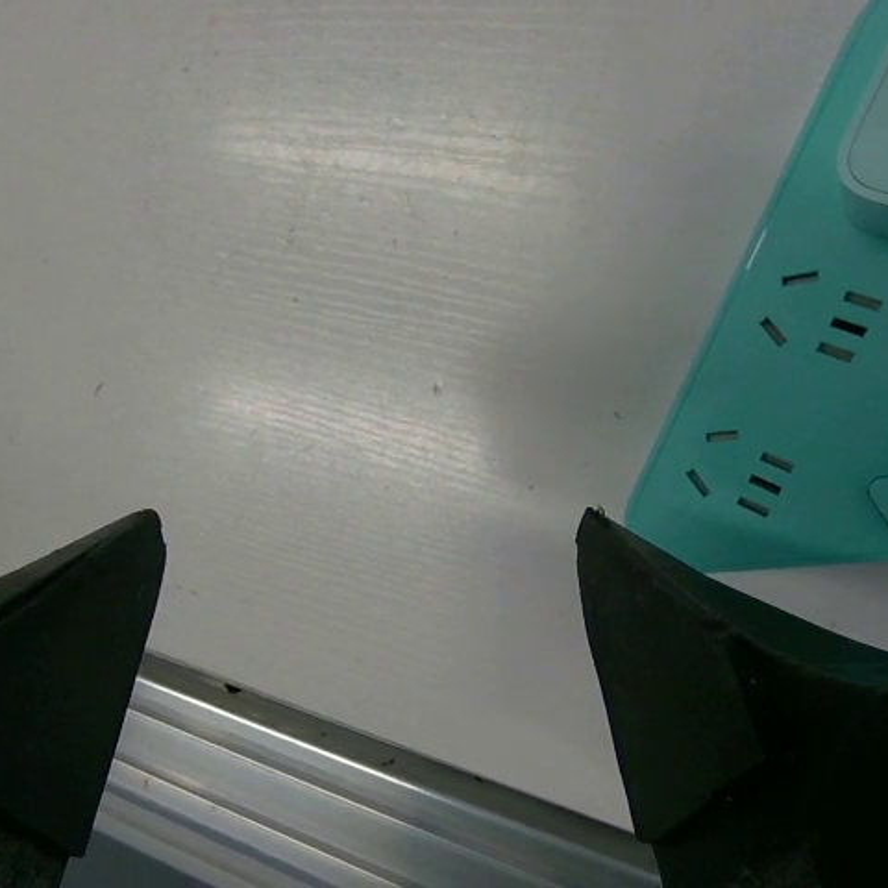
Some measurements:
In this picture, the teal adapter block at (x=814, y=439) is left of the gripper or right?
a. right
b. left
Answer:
a
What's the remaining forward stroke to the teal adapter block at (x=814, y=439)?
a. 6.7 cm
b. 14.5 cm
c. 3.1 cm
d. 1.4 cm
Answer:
c
